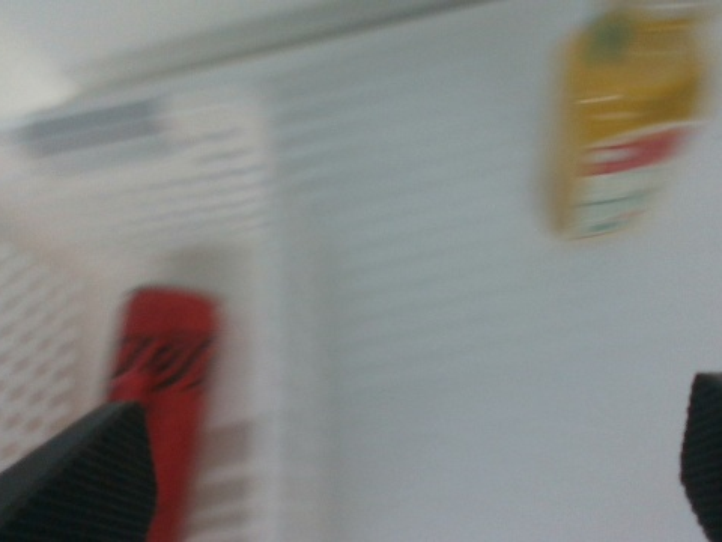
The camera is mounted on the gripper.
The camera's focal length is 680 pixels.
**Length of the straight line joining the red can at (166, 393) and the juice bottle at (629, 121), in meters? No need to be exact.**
0.27 meters

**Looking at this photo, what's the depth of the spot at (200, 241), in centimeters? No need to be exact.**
44 centimeters

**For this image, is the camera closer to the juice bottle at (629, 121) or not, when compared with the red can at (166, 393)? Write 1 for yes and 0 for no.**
1

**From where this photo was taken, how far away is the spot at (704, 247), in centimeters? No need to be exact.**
40 centimeters

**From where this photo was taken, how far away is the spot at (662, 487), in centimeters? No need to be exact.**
38 centimeters

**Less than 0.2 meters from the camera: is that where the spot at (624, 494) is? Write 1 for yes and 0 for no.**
0

